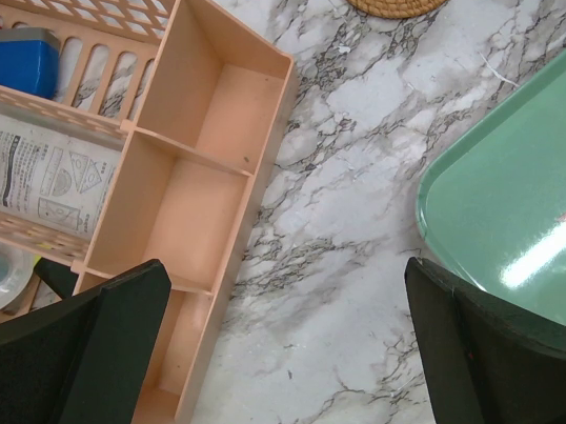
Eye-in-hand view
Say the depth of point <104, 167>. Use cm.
approximately 30.7 cm
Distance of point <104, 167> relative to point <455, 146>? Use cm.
approximately 24.9 cm
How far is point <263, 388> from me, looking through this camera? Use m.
approximately 0.292 m
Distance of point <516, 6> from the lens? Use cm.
approximately 29.6 cm
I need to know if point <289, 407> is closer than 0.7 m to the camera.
yes
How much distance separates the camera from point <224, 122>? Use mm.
approximately 314 mm
